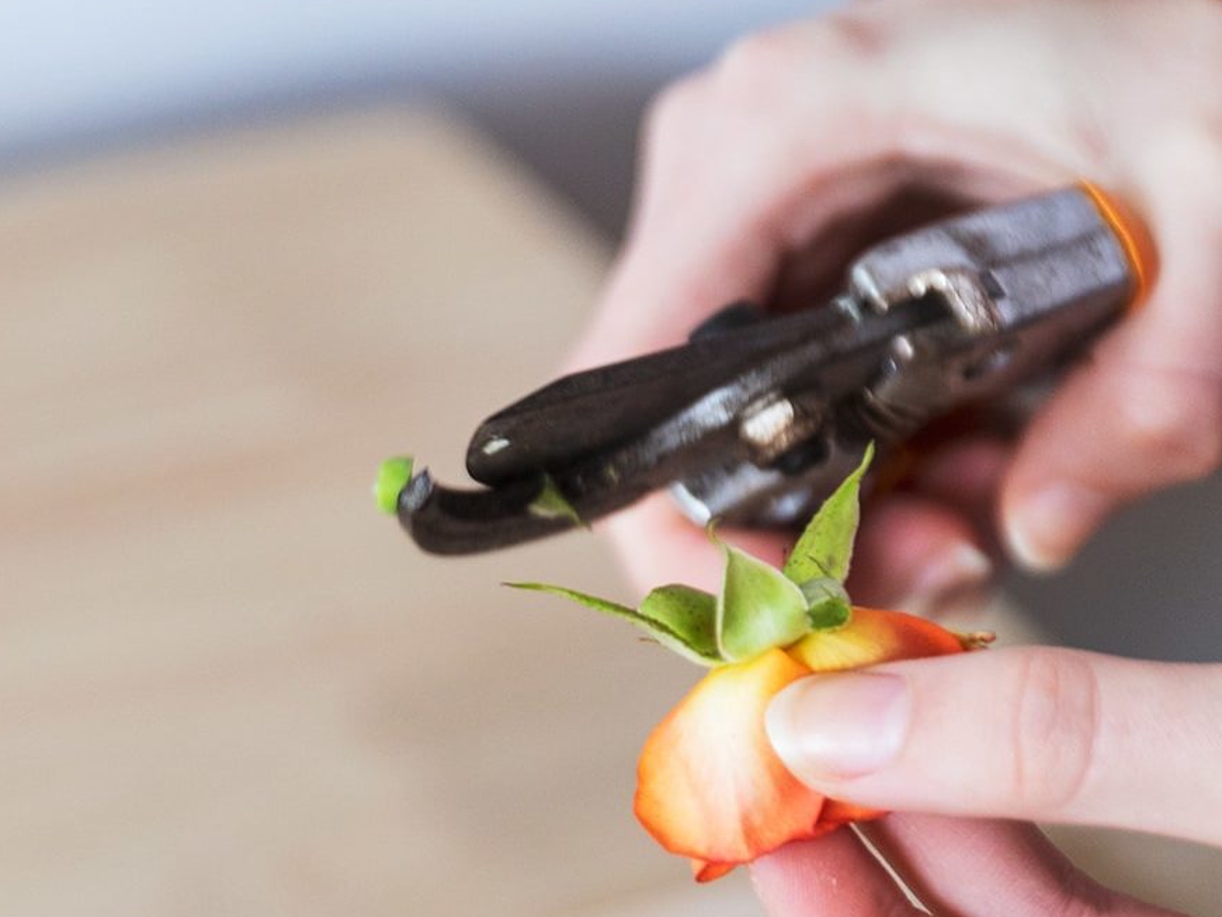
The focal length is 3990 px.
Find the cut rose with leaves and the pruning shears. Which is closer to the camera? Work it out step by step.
Cut rose with leaves: pixel (740, 683), depth: about 48.8 cm
Pruning shears: pixel (801, 382), depth: about 56.7 cm
Comparison: 48.8 < 56.7
Closer: cut rose with leaves
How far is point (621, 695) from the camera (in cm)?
73.4
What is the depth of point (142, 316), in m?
0.823
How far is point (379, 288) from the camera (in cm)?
83.6
